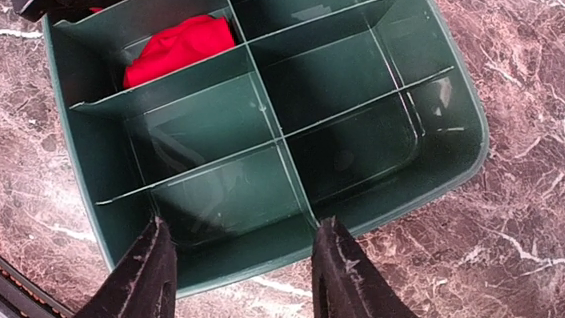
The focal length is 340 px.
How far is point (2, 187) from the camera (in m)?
0.263
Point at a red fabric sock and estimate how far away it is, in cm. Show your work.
Location: (202, 37)
Edges: (131, 65), (228, 26)
Size in pixels = √((228 − 131)² + (65 − 26)²) = 105 px
Real size ≈ 7.3 cm
Distance from the camera = focal length × real size / size in pixels = 340 × 7.3 / 105 = 23.6 cm
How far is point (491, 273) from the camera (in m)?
0.230
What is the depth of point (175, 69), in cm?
22.6
